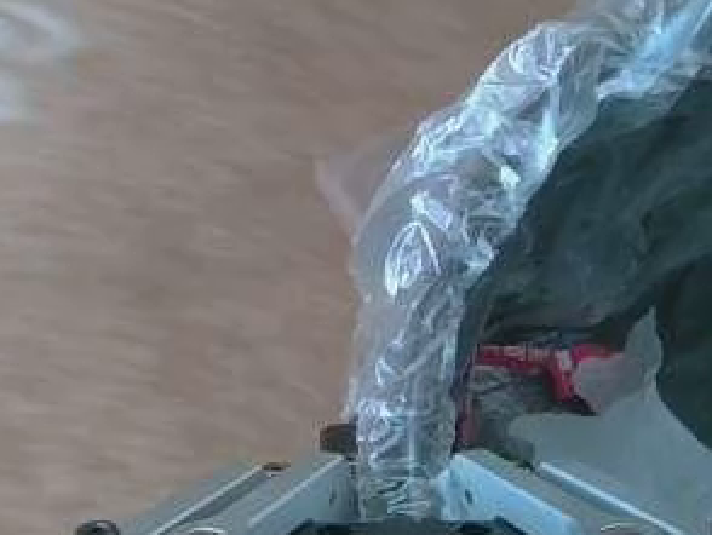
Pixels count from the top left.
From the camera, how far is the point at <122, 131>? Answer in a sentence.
Looking through the camera, the point at <122, 131> is about 51.9 cm away.
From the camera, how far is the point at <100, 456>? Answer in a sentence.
Looking through the camera, the point at <100, 456> is about 44.2 cm away.
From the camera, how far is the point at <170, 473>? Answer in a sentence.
Looking through the camera, the point at <170, 473> is about 44.5 cm away.
